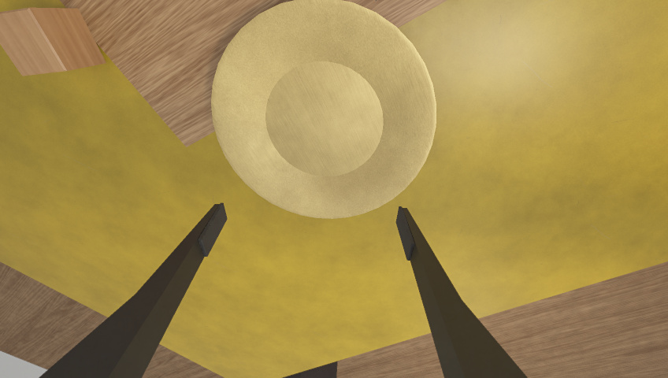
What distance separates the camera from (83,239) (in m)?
0.347

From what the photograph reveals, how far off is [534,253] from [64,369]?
0.370 m

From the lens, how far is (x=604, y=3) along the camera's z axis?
174 mm

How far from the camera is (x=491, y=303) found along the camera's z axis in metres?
0.349

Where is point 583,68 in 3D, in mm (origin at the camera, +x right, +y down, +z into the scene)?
(182, -88, 195)

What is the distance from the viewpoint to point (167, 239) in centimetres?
33.3

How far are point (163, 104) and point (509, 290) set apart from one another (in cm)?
43.0

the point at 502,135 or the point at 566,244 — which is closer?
the point at 502,135

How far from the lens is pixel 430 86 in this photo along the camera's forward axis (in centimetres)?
19.1

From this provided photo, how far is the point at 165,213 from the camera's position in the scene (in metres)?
0.309

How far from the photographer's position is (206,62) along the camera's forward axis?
21.4cm

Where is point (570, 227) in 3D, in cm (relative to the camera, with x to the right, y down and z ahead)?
(24.2, 3.9, 27.3)

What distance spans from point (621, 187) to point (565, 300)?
191.3cm

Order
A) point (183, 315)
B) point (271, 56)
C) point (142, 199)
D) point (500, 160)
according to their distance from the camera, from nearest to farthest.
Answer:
point (271, 56) → point (500, 160) → point (142, 199) → point (183, 315)

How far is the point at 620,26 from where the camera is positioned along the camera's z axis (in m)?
0.180

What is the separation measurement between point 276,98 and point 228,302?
1.047 feet
